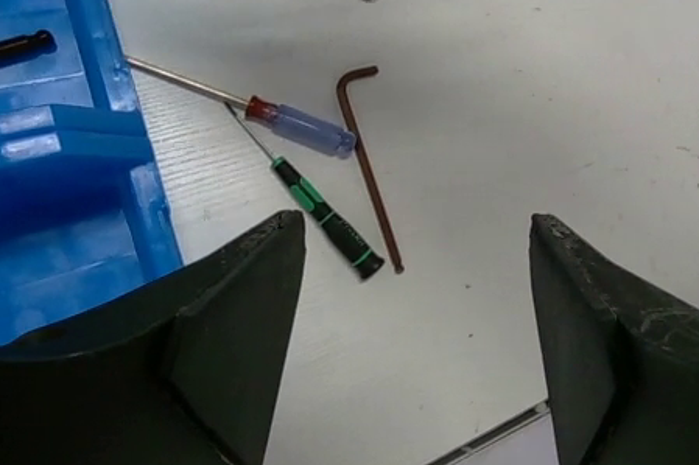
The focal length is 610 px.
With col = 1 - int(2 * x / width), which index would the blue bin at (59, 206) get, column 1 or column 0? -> Column 1.
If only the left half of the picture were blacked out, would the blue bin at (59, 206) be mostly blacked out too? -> Yes.
